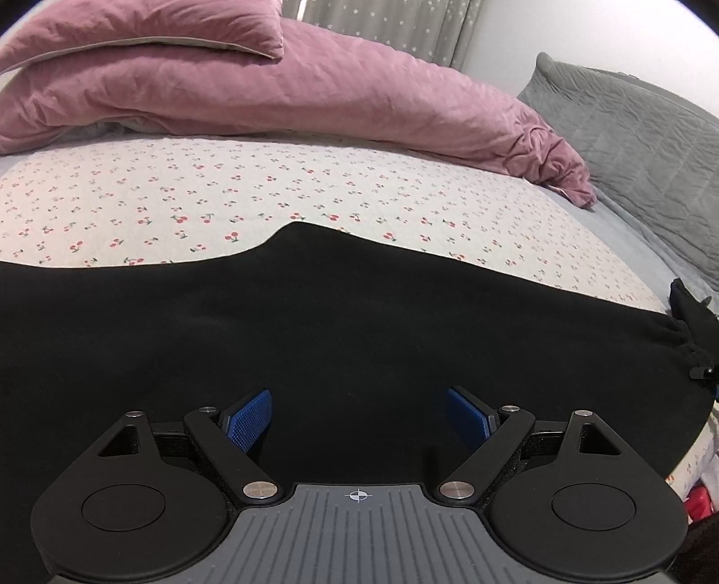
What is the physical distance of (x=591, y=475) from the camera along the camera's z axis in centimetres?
5.5

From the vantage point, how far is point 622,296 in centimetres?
41.1

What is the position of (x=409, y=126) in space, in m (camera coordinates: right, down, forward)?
(0.099, -0.370, 0.606)

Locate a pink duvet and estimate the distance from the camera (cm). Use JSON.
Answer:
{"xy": [314, 90], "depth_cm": 49.6}

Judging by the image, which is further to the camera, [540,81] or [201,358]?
[540,81]

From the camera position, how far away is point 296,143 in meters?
0.527

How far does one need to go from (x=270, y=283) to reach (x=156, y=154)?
0.360 meters

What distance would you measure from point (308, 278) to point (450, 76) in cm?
73.9

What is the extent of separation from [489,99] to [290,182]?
2.136ft

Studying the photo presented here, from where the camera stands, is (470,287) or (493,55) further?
(493,55)

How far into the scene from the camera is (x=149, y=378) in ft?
0.458

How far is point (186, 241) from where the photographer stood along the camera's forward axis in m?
0.254

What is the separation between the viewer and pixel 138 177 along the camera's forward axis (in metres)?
0.325

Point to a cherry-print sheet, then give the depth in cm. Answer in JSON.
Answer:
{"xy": [314, 179], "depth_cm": 41.7}

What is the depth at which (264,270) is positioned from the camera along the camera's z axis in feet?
0.722

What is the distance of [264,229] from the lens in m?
0.292

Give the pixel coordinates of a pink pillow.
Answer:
[134, 32]

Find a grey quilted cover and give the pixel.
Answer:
(629, 134)

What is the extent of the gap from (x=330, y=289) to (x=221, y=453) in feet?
0.529

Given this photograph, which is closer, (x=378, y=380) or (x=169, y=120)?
(x=378, y=380)

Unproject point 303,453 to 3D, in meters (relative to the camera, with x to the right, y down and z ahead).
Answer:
(-0.025, 0.062, 0.134)
